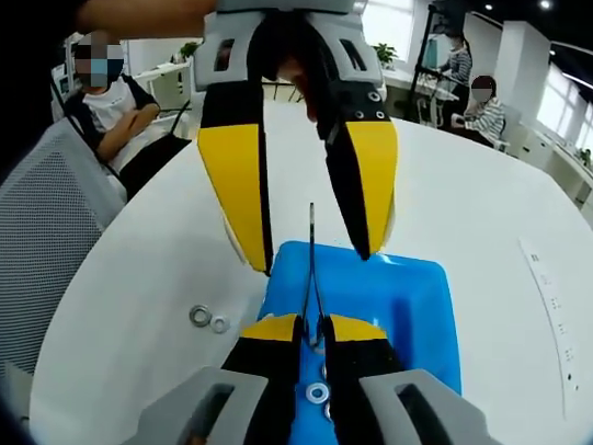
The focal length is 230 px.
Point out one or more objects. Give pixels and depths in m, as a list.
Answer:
- thin metal tweezers (310, 261): 0.161 m
- blue rectangular plastic container (403, 296): 0.170 m

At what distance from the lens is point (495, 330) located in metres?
0.146

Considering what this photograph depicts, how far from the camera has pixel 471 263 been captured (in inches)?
8.23

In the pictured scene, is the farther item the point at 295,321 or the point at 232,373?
the point at 295,321

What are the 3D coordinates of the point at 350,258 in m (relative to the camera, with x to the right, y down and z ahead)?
(0.037, 0.025, 0.155)

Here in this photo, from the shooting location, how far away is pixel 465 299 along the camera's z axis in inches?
6.95

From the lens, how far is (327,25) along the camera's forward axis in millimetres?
81

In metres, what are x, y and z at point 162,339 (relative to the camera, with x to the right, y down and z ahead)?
(-0.109, 0.094, 0.146)

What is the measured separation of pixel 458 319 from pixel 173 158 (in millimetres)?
448

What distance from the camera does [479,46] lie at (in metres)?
2.090

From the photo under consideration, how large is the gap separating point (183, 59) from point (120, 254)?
12.520ft

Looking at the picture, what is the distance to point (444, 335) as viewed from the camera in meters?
0.113

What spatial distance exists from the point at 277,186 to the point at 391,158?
22.7 centimetres

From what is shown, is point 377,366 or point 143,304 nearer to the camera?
point 377,366

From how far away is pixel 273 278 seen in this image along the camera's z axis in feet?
0.468

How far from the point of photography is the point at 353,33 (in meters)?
0.082

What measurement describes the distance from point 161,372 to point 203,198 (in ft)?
0.669

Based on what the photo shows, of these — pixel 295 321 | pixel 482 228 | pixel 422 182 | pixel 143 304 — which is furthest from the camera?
pixel 422 182
